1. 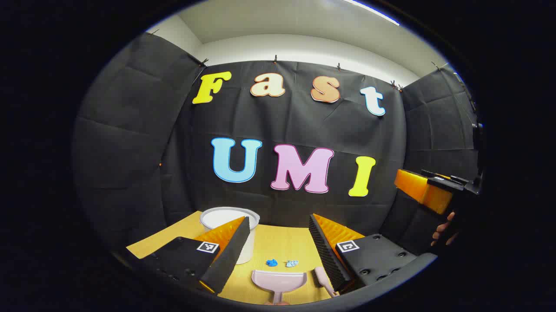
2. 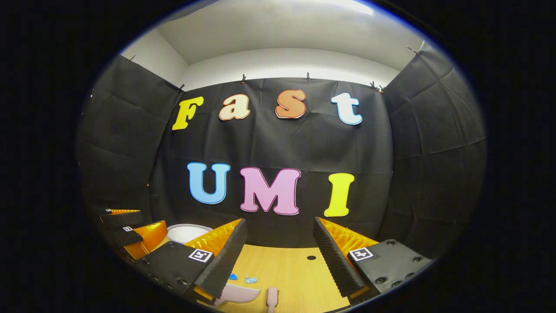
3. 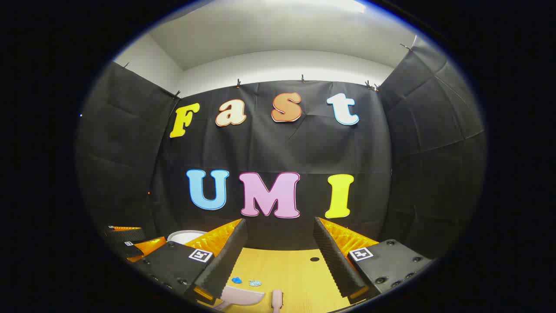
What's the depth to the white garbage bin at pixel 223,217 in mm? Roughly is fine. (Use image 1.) Looks like 483mm.
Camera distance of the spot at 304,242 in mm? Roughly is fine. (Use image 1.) Looks like 618mm.
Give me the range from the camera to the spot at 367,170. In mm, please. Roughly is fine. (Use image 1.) 745mm from the camera.
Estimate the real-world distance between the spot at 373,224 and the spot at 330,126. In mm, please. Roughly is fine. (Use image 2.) About 937mm.
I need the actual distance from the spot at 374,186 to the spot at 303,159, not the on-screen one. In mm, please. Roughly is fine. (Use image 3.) 602mm or so.
